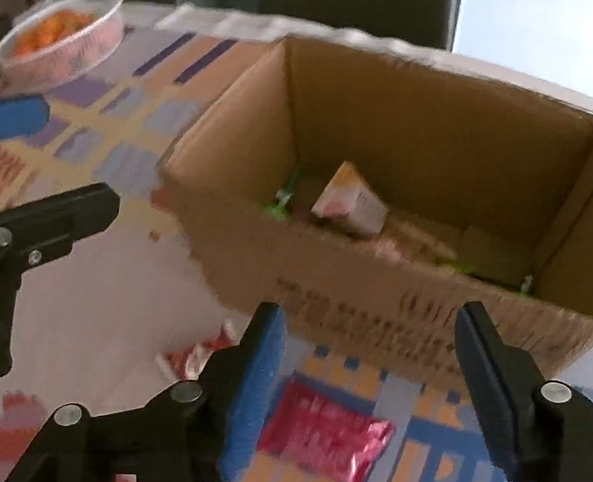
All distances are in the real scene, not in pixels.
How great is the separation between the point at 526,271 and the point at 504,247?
28mm

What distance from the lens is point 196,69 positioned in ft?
1.779

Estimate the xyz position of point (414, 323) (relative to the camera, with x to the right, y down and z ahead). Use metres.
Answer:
(0.056, 0.041, 0.195)

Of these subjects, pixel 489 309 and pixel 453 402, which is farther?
pixel 453 402

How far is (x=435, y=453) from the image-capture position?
24.2 cm

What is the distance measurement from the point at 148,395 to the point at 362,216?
211mm

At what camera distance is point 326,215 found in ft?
1.006

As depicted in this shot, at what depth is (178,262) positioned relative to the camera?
352mm

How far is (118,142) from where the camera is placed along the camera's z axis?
1.505ft

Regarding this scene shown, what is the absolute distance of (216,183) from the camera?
0.851ft

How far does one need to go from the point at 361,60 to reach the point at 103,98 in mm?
422

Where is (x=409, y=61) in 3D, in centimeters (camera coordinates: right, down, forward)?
(7.0, -11.6, 24.6)

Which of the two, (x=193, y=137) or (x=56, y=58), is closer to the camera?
(x=193, y=137)

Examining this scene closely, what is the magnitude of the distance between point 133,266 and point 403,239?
0.234 meters

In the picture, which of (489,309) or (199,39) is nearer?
(489,309)

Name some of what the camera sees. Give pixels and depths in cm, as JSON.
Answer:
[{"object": "pink snack pack", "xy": [326, 433], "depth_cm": 24.5}]

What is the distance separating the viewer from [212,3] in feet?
5.749

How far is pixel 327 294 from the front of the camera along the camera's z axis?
0.698 ft
